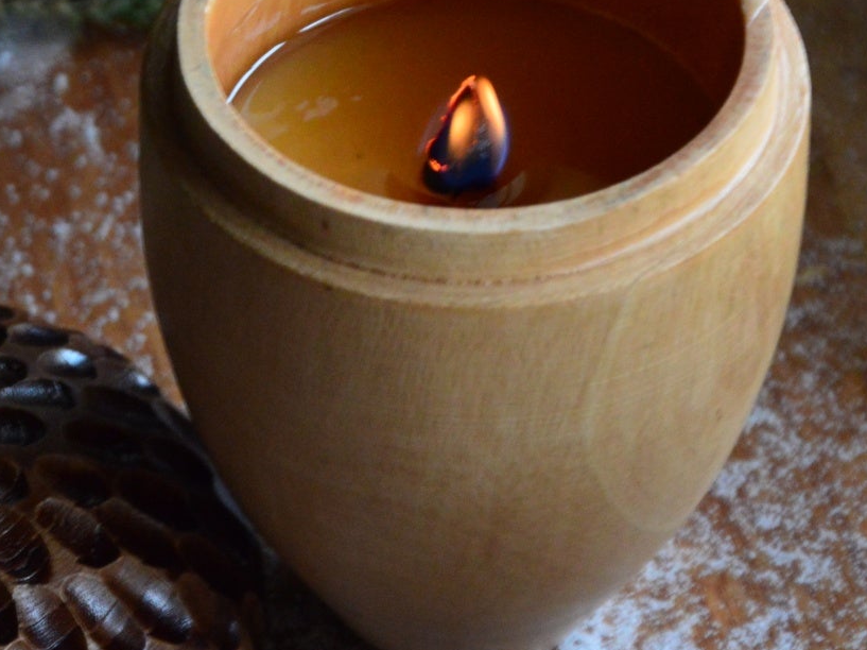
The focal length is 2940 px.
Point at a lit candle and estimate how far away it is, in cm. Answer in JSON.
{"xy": [473, 291], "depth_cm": 34.6}
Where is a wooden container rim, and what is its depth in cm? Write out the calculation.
Location: (473, 227)
Edge pixels: (179, 105), (767, 86)
Apparent span = √((767 − 179)² + (105 − 86)²) = 588 px
Real span ≈ 7.0 cm
Distance from the camera = focal length × real span / apparent span = 2940 × 7.0 / 588 = 35.0 cm
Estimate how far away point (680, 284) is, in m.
0.352
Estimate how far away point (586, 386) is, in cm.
35.5
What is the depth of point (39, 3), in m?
0.510
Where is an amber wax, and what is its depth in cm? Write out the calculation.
Location: (438, 50)
Edge pixels: (235, 90), (716, 103)
Apparent span = √((716 − 235)² + (103 − 90)²) = 481 px
Real span ≈ 6.5 cm
Distance from the camera = focal length × real span / apparent span = 2940 × 6.5 / 481 = 39.7 cm
